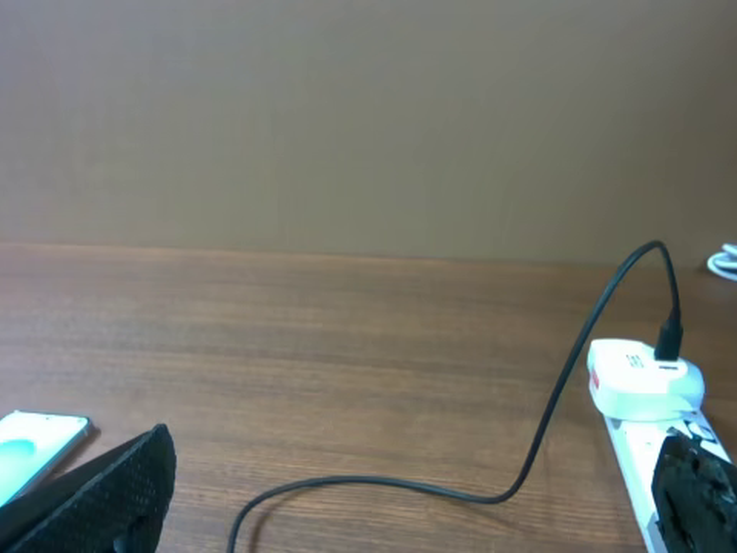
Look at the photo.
### am i left of the phone at (x=13, y=455)
(Y/N)
N

### Ignoring left-right and up-down, how far ahead of the fingers along the gripper's pointing direction is the phone at (x=13, y=455)? (in inches)
Approx. 6.9 inches.

